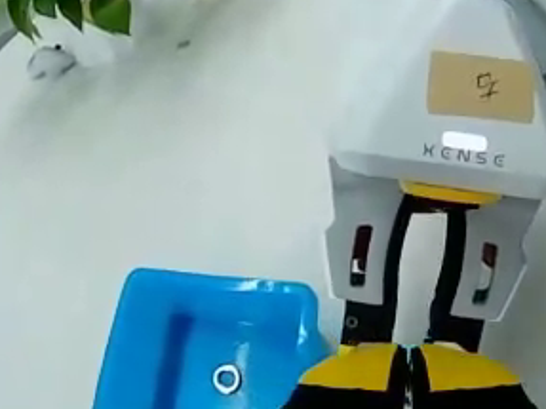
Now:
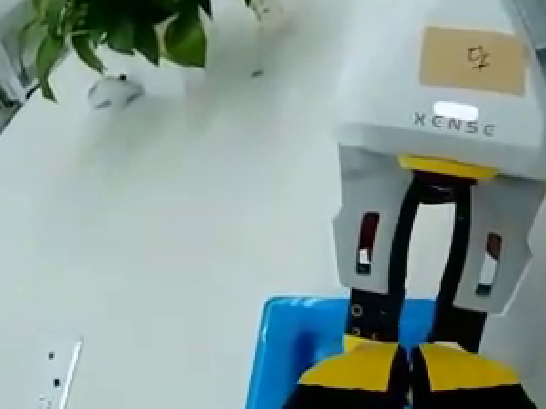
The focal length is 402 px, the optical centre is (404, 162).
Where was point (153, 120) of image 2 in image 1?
[85, 91]
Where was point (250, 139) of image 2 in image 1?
[163, 108]
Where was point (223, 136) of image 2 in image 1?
[139, 104]
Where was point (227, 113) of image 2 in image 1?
[148, 82]
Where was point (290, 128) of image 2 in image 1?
[204, 97]
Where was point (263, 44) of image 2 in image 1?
[200, 15]
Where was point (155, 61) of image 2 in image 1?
[78, 26]
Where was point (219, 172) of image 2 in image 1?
[128, 141]
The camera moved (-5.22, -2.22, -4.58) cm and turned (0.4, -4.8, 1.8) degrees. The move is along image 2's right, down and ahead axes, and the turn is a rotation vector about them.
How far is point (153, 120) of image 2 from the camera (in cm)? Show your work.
In image 1: (85, 91)
Lens distortion: too large to triangulate
Depth ≈ 50.5 cm
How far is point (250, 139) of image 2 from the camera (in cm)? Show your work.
In image 1: (163, 108)
Lens distortion: too large to triangulate
Depth ≈ 45.3 cm
